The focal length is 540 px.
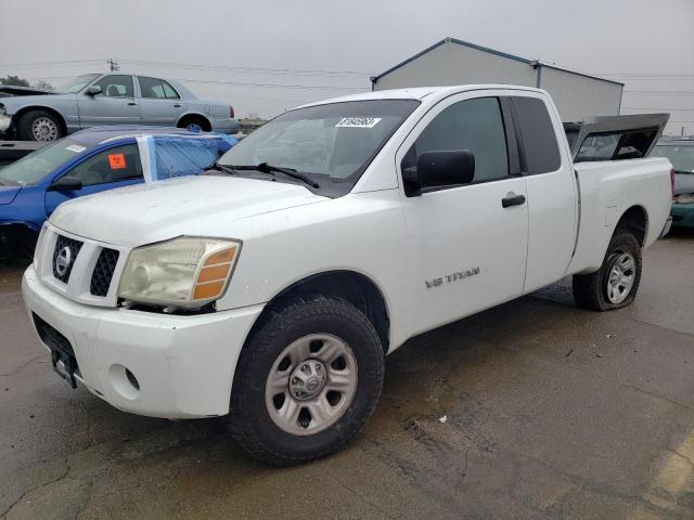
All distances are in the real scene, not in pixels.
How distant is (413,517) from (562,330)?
2.75 m

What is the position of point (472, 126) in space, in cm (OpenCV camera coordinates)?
(80, -86, 349)

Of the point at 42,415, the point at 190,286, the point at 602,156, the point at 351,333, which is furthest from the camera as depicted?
the point at 602,156

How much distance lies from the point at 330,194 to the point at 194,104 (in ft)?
32.9

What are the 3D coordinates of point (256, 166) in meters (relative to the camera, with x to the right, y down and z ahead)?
(-0.56, -0.58, 3.38)

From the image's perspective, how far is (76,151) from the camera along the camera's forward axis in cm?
637

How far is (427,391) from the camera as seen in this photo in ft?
11.3

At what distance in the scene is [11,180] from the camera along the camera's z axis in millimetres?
6285

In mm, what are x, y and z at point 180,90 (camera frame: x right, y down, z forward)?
(-3582, -3652, 11695)

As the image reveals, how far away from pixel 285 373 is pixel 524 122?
8.22 feet

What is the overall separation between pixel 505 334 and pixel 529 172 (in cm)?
141

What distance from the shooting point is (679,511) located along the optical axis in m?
2.33

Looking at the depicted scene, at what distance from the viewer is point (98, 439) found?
2.87 m

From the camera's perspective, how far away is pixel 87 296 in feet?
7.75

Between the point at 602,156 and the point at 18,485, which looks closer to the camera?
the point at 18,485

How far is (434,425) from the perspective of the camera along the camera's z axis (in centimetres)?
303

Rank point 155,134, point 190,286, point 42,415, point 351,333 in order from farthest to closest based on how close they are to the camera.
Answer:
point 155,134, point 42,415, point 351,333, point 190,286

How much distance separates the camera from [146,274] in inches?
87.7

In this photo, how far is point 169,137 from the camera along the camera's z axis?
691cm

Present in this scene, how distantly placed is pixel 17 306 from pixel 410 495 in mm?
4416

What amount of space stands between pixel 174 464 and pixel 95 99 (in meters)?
9.61

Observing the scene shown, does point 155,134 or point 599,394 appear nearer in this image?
point 599,394
